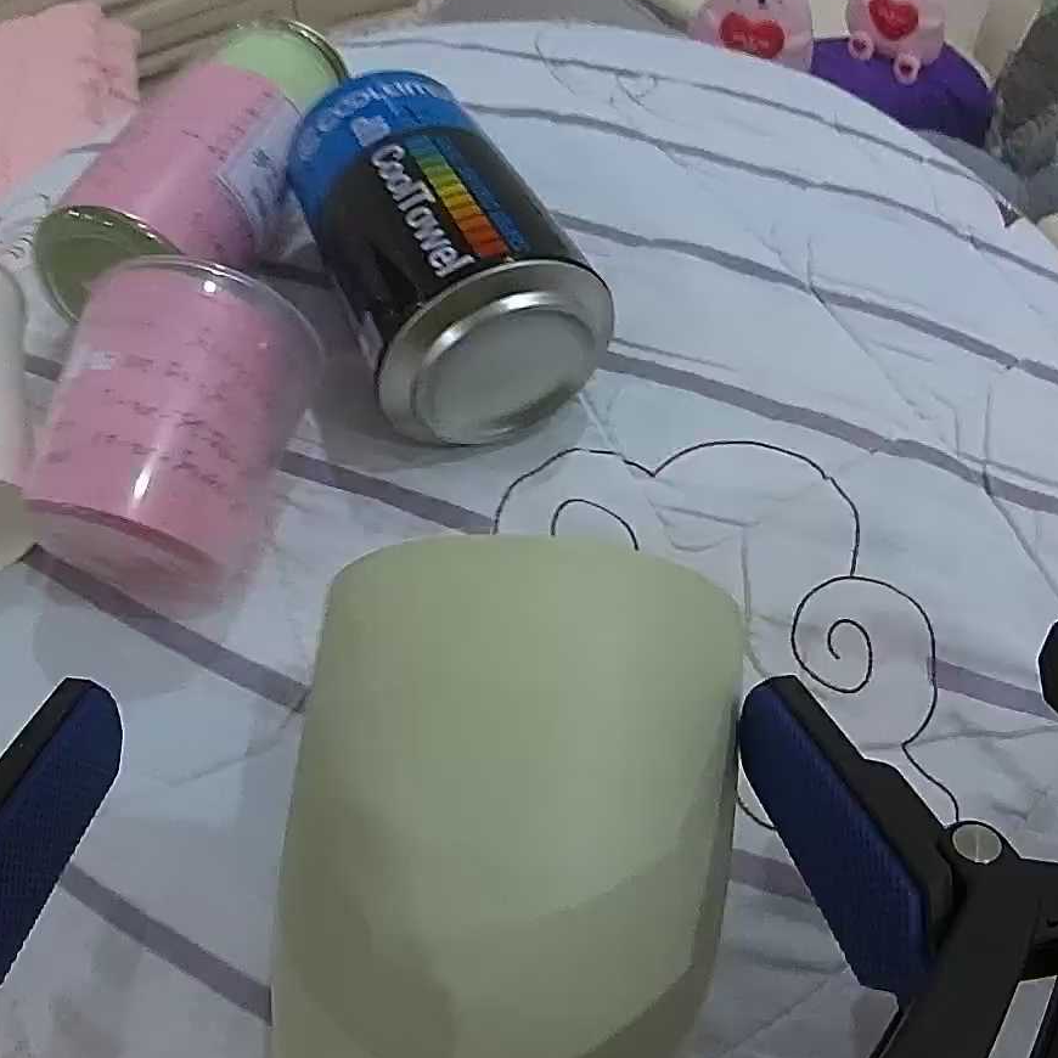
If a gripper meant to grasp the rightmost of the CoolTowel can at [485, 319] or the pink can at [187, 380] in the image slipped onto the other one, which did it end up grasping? the pink can
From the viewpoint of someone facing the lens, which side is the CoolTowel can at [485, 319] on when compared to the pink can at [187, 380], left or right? left
